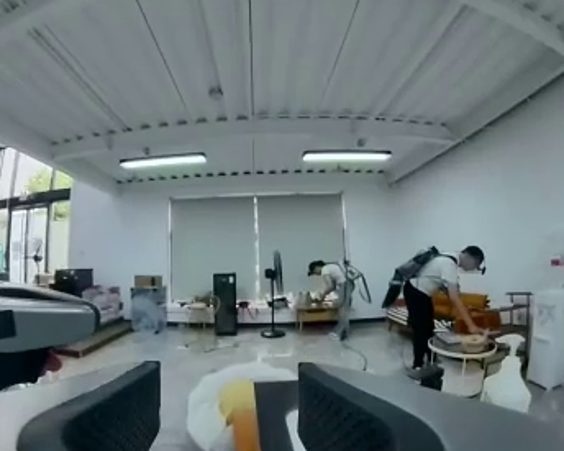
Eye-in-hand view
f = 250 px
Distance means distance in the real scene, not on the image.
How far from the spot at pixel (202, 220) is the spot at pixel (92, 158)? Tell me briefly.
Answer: The distance is about 2.23 meters.
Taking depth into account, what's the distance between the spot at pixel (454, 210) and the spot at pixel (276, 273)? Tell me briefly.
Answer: Looks like 2.81 meters.
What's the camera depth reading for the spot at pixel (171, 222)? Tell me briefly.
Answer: I'd say 4.44 meters.
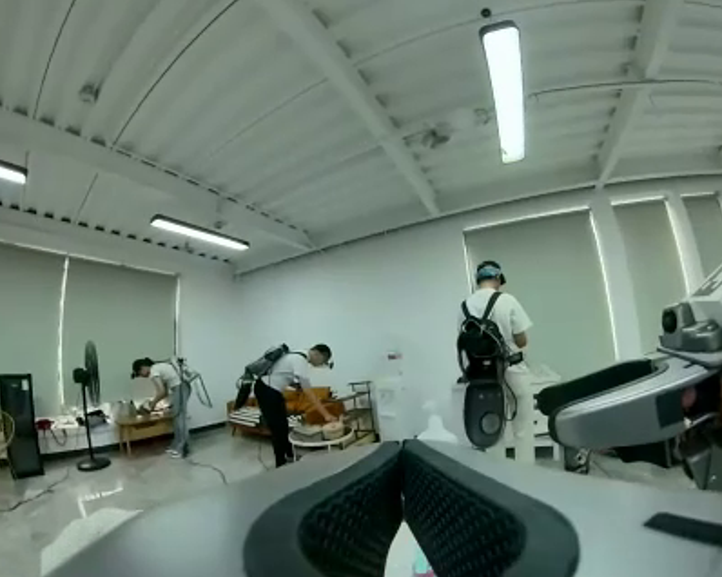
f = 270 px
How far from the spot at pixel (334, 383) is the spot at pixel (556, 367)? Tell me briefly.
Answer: The distance is about 2.82 meters.
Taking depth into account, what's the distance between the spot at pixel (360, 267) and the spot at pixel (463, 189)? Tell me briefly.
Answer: Looks like 1.68 meters.
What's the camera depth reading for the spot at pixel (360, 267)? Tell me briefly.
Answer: I'd say 3.77 meters.
